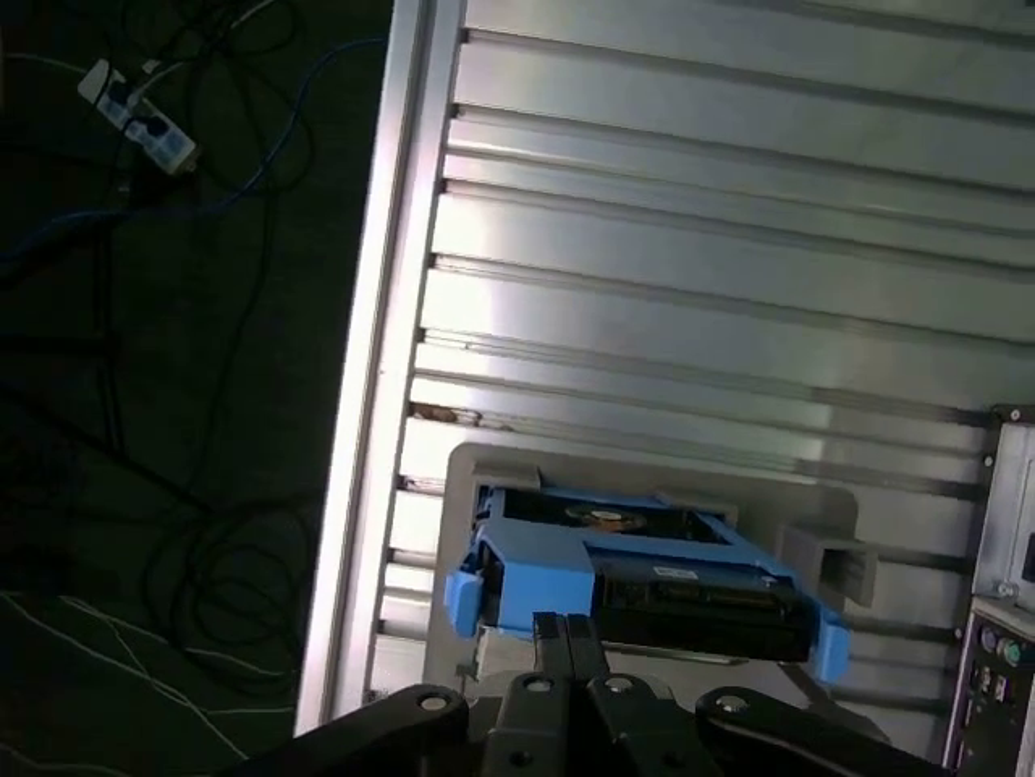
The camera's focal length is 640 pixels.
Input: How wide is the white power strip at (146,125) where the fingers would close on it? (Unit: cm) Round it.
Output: 7 centimeters or so.
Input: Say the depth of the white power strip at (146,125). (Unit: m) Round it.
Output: Roughly 1.12 meters.
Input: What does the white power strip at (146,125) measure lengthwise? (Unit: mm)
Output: Somewhere around 245 millimeters.
